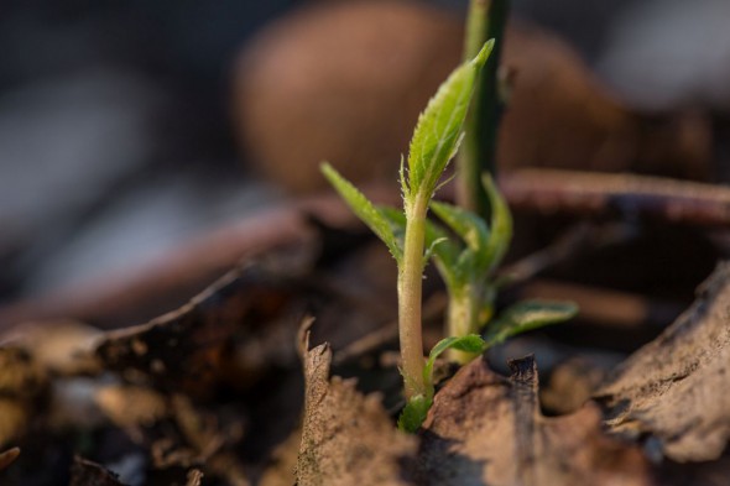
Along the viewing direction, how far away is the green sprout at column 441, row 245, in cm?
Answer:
16.7
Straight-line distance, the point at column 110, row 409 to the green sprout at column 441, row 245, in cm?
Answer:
6.5
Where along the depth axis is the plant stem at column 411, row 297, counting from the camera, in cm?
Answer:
15.4
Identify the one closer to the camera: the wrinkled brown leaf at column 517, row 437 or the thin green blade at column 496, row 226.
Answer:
wrinkled brown leaf
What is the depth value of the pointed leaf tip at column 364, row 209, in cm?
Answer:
15.8
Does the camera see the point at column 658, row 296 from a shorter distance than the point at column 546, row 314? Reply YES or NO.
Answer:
NO.
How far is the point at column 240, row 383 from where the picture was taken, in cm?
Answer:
20.2
